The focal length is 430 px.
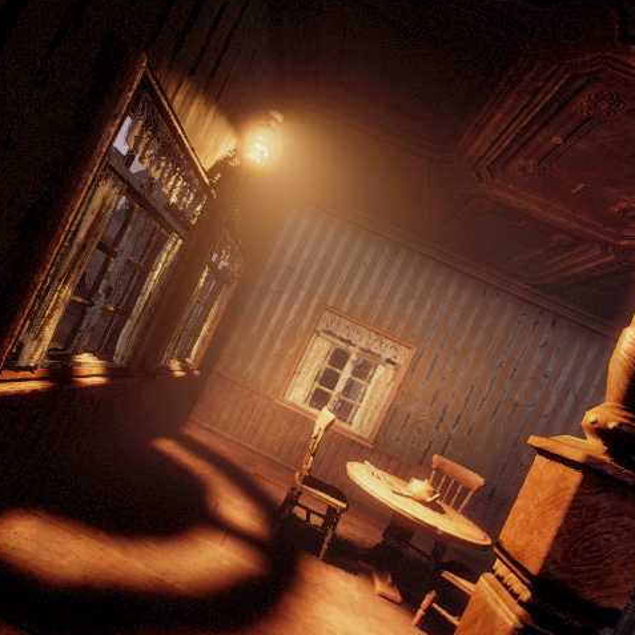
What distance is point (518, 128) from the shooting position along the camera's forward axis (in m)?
3.67

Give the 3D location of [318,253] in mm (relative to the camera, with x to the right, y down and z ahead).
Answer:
(-12, -954, 6638)

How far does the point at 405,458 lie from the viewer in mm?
6335

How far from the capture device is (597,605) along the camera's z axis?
1.36 metres

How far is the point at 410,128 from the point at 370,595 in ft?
13.8

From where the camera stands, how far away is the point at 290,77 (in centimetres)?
398

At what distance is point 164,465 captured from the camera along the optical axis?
4045mm

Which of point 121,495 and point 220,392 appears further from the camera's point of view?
point 220,392

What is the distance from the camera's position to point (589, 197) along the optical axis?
412 centimetres

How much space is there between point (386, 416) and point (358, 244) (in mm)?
2634

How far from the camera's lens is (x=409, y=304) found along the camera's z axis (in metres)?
6.59

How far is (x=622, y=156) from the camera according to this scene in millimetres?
3508

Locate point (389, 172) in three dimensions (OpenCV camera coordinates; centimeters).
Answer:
(81, -167, 518)

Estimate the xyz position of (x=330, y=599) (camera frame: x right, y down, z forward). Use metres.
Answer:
(0.09, 2.13, 3.07)

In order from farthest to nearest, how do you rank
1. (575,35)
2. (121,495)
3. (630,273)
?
1. (630,273)
2. (121,495)
3. (575,35)

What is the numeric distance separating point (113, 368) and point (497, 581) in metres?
2.62

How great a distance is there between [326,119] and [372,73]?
0.99m

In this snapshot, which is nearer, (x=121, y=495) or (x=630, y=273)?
(x=121, y=495)

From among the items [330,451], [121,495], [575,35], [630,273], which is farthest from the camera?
[330,451]

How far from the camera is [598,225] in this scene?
4.46 meters

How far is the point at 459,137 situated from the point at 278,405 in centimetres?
414

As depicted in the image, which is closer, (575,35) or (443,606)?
(575,35)

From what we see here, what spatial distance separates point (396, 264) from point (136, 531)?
5135mm
